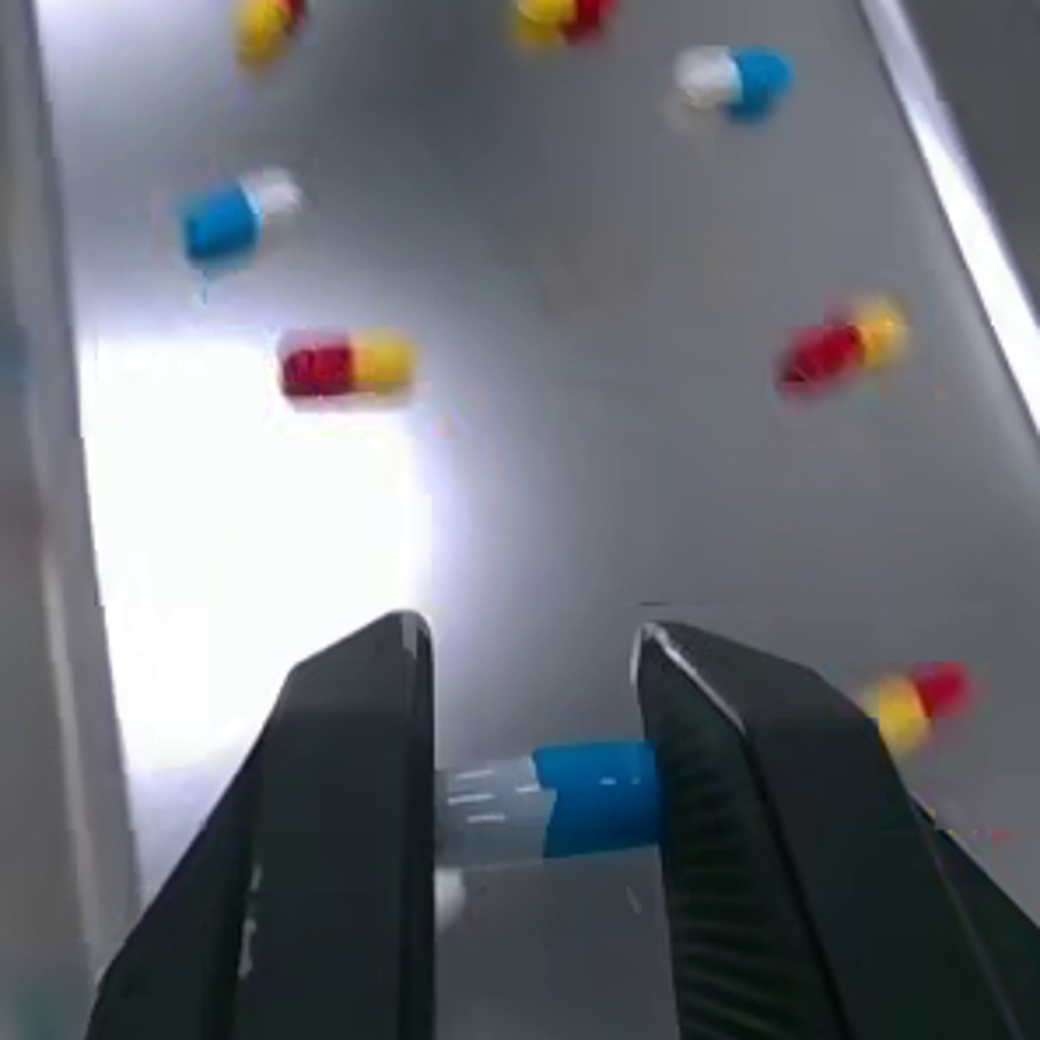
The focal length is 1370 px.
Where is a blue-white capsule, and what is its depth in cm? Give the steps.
Pixel: (723, 78)
Edge pixels: (676, 80), (784, 87)
Span in pixels = √((784 − 676)² + (87 − 80)²) = 108 px
True span ≈ 2.0 cm
Depth = focal length × true span ÷ span in pixels = 1370 × 2.0 ÷ 108 = 25.4 cm
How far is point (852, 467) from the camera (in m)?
0.220
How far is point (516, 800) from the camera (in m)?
0.093
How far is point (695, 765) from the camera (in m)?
0.086
